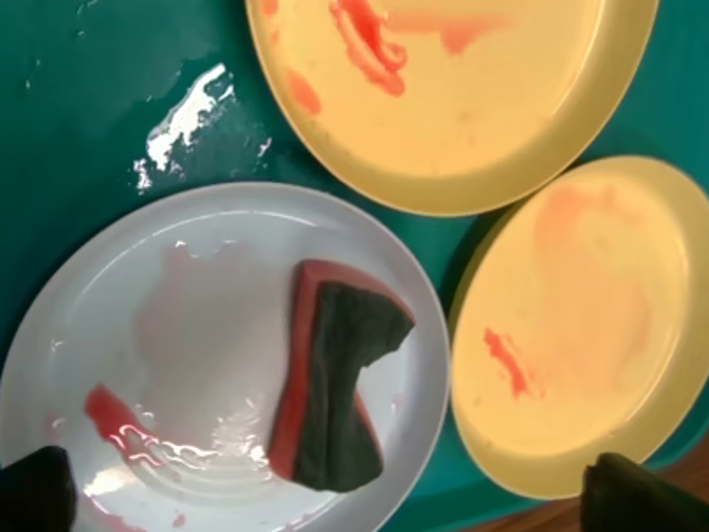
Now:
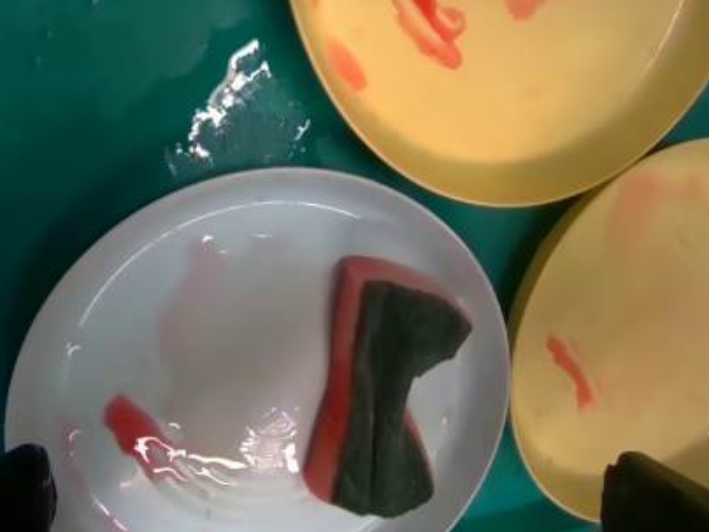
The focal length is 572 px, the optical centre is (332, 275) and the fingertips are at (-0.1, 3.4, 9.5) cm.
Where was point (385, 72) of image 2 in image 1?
[336, 98]
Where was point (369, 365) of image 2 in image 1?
[323, 357]
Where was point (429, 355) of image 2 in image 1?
[375, 347]
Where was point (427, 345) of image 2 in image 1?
[373, 337]
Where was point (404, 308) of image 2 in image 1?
[353, 305]
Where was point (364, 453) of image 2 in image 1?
[320, 435]
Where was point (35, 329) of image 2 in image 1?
[24, 327]
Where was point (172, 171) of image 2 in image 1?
[148, 185]
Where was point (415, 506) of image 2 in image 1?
[366, 482]
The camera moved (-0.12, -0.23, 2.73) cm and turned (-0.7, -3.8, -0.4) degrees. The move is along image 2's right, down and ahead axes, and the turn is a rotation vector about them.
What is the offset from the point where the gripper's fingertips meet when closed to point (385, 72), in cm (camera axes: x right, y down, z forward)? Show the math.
Same point in image 1: (336, 98)
Lens distortion: small
Without the rotation = (336, 98) rotated by (0.7, 3.8, 0.4) degrees = (375, 90)
Disparity in y = 90 - 72 = 18 px
Pixels from centre = 90 - 275 = -185 px
Depth = (focal length * move down - pixels from centre * move ahead) / disparity = (572 * (-0.23) - (-185) * 2.73) / 18 = (-131.56 - (-505.05)) / 18 = 373.49 / 18 = 20.7 cm
Right of the camera = (x - centre x) * depth / focal length = (385 - 332) * 20.7 / 572 = 1.9 cm
Down from the camera = (y - centre y) * depth / focal length = (72 - 275) * 20.7 / 572 = -7.3 cm
Offset = (right, down, depth) - fingertips = (1.9, -7.3, 20.7) - (-0.1, 3.4, 9.5) = (2.0, -10.7, 11.2) cm
Between the fingers? no
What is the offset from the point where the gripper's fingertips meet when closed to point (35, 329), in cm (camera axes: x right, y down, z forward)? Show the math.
Same point in image 1: (24, 327)
Lens distortion: small
Without the rotation = (24, 327) rotated by (0.7, 3.8, 0.4) degrees = (71, 316)
Disparity in x = 71 - 35 = 36 px
Pixels from centre = 71 - 332 = -261 px
Depth = (focal length * move right - pixels from centre * move ahead) / disparity = (572 * (-0.12) - (-261) * 2.73) / 36 = (-68.64 - (-712.53)) / 36 = 643.89 / 36 = 17.9 cm
Right of the camera = (x - centre x) * depth / focal length = (35 - 332) * 17.9 / 572 = -9.3 cm
Down from the camera = (y - centre y) * depth / focal length = (329 - 275) * 17.9 / 572 = 1.7 cm
Offset = (right, down, depth) - fingertips = (-9.3, 1.7, 17.9) - (-0.1, 3.4, 9.5) = (-9.2, -1.7, 8.4) cm
Between the fingers? no
